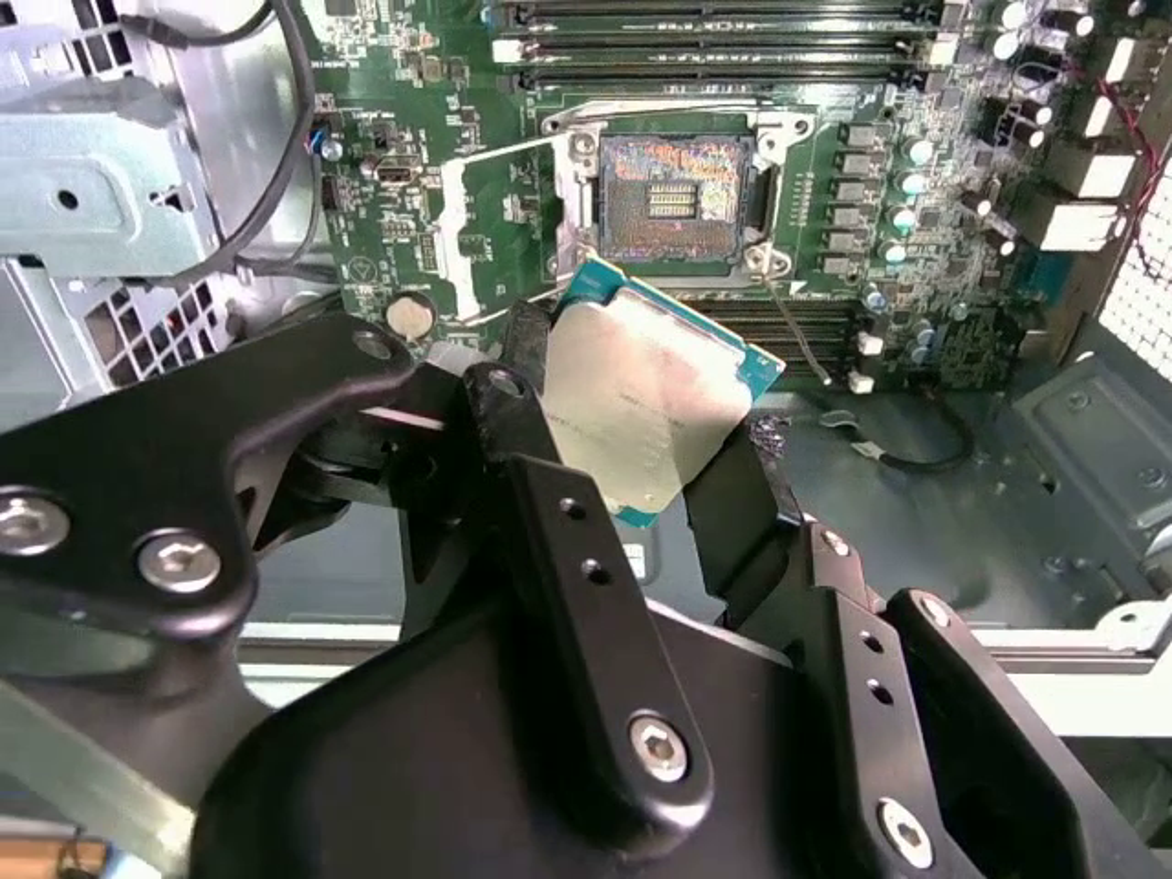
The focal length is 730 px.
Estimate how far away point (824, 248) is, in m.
0.30
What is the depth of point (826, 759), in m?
0.07
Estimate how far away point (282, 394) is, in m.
0.09
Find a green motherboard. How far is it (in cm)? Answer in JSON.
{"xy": [861, 178], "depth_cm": 28.2}
